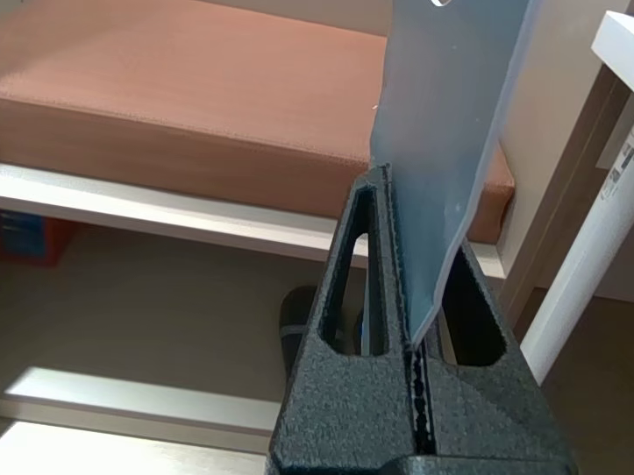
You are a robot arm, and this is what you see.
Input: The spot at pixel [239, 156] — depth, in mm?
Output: 608 mm.
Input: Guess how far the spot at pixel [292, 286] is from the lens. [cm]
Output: 103.0 cm.
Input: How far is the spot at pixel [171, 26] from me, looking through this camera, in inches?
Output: 31.2 in.
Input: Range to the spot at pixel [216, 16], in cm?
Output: 86.0 cm.
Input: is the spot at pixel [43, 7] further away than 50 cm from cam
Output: Yes.
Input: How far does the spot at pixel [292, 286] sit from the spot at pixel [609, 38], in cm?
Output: 70.6 cm.
